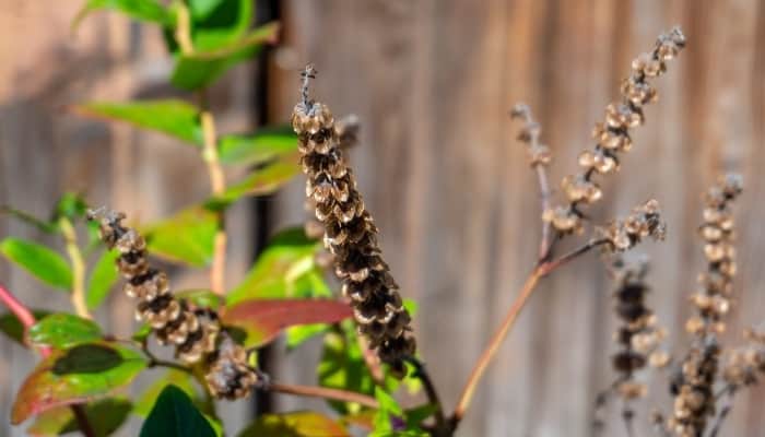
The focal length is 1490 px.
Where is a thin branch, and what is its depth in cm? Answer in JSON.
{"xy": [216, 190], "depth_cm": 53.6}
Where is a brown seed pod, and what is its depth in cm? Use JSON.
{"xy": [351, 232], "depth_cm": 33.1}
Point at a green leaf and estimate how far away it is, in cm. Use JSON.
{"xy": [77, 378], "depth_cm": 38.9}
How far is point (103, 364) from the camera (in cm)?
39.5
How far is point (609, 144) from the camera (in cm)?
38.3
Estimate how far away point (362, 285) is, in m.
0.340
